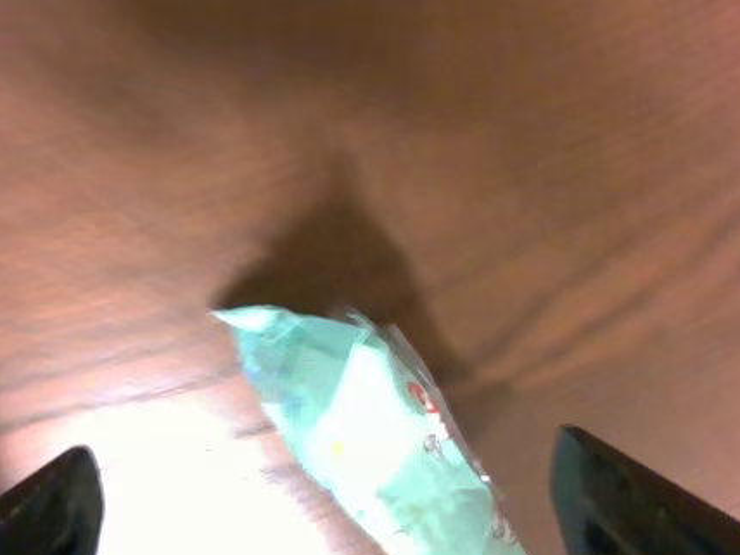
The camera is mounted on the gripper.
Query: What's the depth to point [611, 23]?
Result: 22.1 centimeters.
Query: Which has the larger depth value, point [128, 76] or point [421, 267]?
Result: Point [421, 267].
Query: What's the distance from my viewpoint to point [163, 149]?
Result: 18.0 centimeters.
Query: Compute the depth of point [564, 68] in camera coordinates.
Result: 21.8 centimeters.
